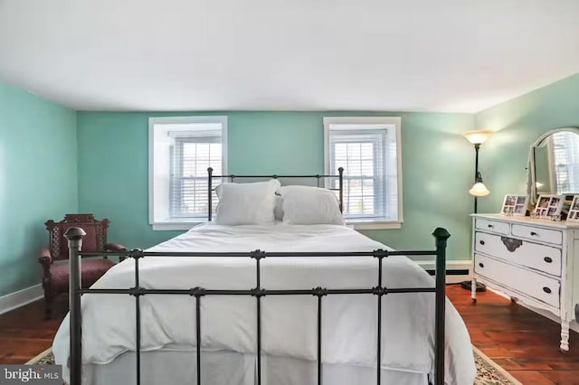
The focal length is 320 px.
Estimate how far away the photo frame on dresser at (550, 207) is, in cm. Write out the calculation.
Opposite edges: (535, 205), (562, 208)
Actual span ≈ 23.0 cm
Span in the image = √((562 − 535)² + (208 − 205)²) = 27 px
Depth = focal length × actual span / span in the image = 320 × 23.0 / 27 = 272.6 cm
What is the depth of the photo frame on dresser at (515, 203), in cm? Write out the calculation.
Opposite edges: (502, 205), (527, 205)
Actual span ≈ 24.1 cm
Span in the image = 527 − 502 = 25 px
Depth = focal length × actual span / span in the image = 320 × 24.1 / 25 = 308.5 cm
